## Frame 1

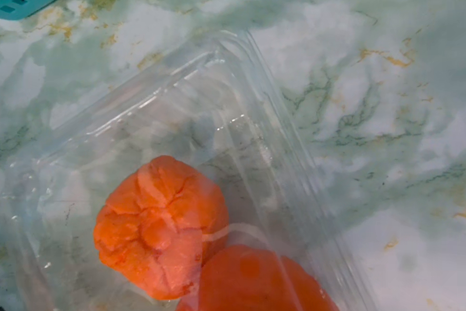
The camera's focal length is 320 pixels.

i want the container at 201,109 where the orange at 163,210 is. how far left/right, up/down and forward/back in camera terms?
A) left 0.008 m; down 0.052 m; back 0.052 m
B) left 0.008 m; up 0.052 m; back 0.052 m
A) left 0.008 m; down 0.052 m; back 0.052 m
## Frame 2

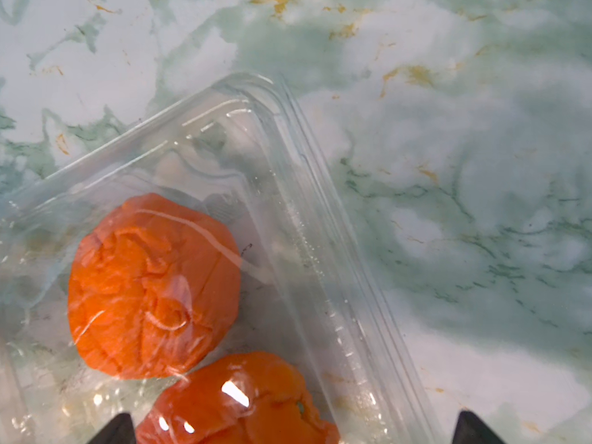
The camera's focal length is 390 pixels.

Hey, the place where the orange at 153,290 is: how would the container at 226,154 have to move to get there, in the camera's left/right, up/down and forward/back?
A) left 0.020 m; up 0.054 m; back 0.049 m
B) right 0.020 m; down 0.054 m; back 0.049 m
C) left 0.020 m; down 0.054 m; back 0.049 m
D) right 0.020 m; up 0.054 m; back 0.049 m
C) left 0.020 m; down 0.054 m; back 0.049 m
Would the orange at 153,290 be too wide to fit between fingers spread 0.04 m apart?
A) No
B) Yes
B) Yes
